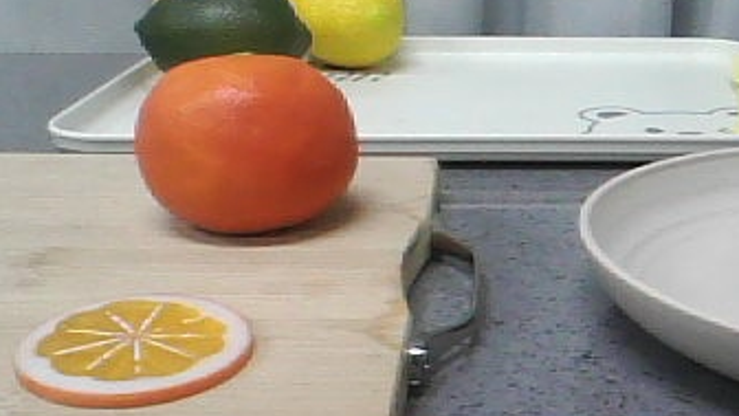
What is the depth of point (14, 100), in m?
0.773
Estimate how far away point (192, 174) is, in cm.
33.4
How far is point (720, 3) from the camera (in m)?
0.753
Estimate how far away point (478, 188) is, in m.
0.494
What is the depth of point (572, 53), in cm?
71.9
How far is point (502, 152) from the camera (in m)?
0.484
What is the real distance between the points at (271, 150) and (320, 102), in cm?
2.5
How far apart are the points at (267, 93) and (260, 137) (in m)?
0.015
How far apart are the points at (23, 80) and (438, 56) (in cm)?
29.8
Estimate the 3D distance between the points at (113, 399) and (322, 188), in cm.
12.2
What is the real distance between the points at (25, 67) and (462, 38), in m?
0.308
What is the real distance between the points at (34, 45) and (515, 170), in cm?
43.8
